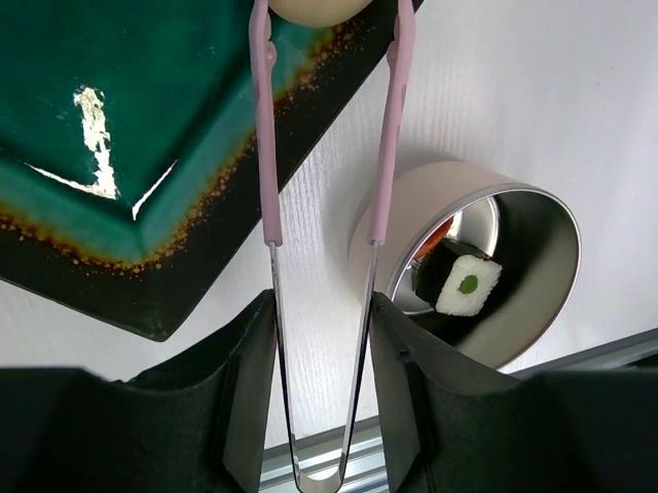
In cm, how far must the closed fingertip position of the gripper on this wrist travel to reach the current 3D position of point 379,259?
6.0

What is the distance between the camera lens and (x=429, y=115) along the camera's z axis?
22.3 centimetres

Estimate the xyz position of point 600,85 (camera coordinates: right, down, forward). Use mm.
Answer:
(170, -104, 250)

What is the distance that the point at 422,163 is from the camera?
235mm

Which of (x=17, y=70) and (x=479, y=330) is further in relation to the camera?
(x=479, y=330)

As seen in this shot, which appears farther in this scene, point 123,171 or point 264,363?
point 123,171

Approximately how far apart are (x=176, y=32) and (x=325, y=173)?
3.75 inches

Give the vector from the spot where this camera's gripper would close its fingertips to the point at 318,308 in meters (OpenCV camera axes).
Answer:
(-0.006, 0.018, 0.107)

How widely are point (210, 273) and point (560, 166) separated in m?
0.236

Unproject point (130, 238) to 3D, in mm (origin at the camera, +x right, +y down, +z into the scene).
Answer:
(-95, -5, 189)

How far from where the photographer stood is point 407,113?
0.219 meters

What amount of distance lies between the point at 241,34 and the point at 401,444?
0.168 metres

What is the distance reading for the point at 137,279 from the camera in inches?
7.57

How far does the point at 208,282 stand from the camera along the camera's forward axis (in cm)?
19.7

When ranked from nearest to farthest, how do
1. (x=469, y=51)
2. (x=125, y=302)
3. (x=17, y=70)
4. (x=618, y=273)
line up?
(x=17, y=70)
(x=125, y=302)
(x=469, y=51)
(x=618, y=273)

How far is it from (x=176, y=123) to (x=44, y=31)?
55 millimetres

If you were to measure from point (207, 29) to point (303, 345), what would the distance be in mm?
188

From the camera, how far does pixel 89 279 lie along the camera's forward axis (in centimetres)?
18.3

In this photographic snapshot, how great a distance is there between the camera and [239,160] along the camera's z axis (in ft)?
0.610

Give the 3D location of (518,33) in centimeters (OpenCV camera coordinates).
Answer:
(10.4, -12.0, 21.8)

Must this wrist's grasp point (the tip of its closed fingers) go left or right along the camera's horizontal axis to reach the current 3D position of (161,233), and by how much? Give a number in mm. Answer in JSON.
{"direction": "left", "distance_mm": 79}

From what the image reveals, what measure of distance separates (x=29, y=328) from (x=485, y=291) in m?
0.261

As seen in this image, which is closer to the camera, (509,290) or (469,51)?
(469,51)

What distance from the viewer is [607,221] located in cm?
30.4

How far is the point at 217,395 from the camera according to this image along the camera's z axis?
0.214 feet

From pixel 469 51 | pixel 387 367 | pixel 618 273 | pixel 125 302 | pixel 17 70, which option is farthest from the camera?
pixel 618 273

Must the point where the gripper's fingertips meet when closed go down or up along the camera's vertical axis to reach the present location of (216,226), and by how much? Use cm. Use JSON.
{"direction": "up", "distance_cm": 3.1}
